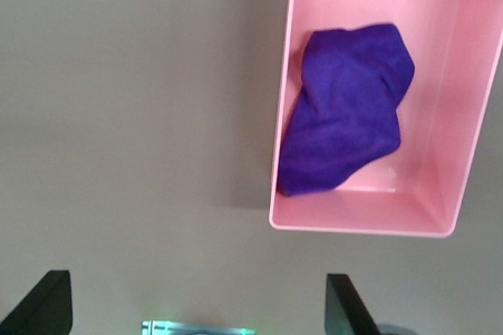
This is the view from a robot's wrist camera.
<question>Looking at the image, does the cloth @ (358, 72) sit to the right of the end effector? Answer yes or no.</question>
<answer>yes</answer>
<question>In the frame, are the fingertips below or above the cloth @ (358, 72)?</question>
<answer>below</answer>
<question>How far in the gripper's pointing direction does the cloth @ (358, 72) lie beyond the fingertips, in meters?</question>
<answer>0.404 meters</answer>
